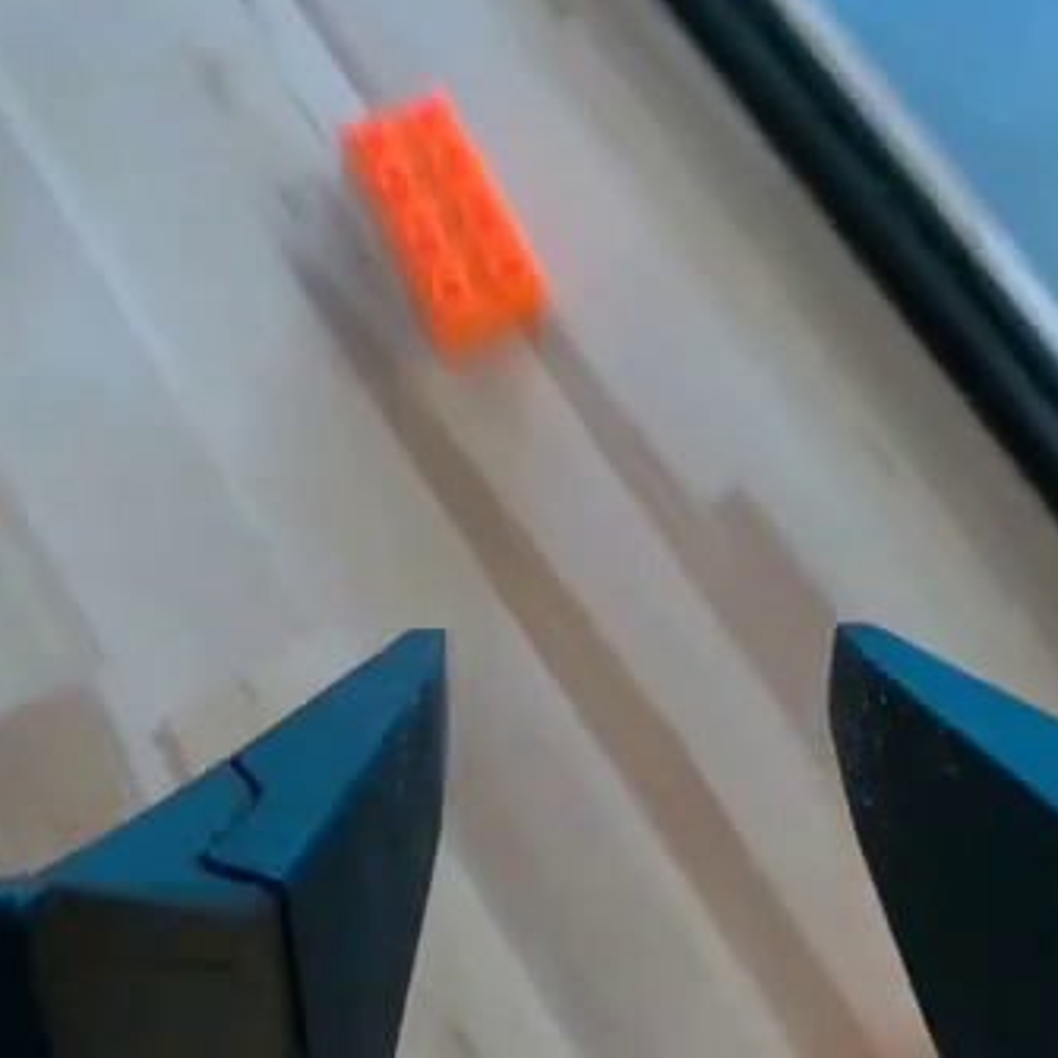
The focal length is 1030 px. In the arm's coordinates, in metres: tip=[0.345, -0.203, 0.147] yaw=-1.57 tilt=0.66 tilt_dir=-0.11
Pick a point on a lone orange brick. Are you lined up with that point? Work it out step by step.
Lone orange brick: pixel (443, 219)
Going straight down, the gripper lands at: (545, 745)
Gap right in the image ≈ -0.029 m
Gap up in the image ≈ 0.131 m
Image right, in the arm's axes = (cos(yaw), sin(yaw)) = (cos(-1.57), sin(-1.57)) = (0.001, -1.000)
Image up, in the arm's axes = (-sin(yaw), cos(yaw)) = (1.000, 0.001)
Move = gap right × image right + gap up × image up = -0.029 × (0.001, -1.000) + 0.131 × (1.000, 0.001) = (0.131, 0.029) m
Goal = tip + move = (0.345, -0.203) + (0.131, 0.029) = (0.476, -0.174) m
Length of the move = √(0.131² + 0.029²) = 0.134 m
Lined up (within 0.02 m)? 0.134 ≥ 0.02, so no
